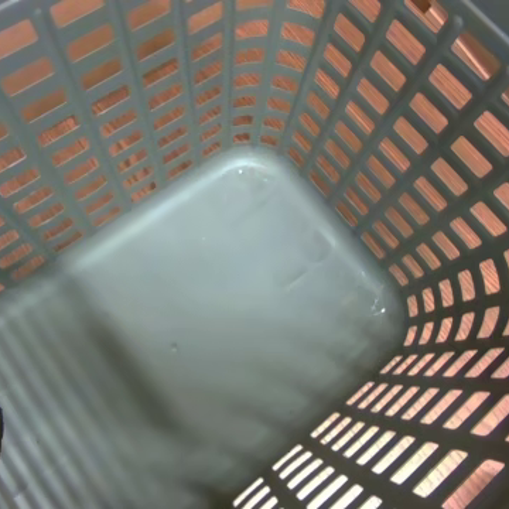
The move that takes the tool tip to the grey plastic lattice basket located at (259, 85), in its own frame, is 10 mm to the right, 36 mm up and 293 mm forward.
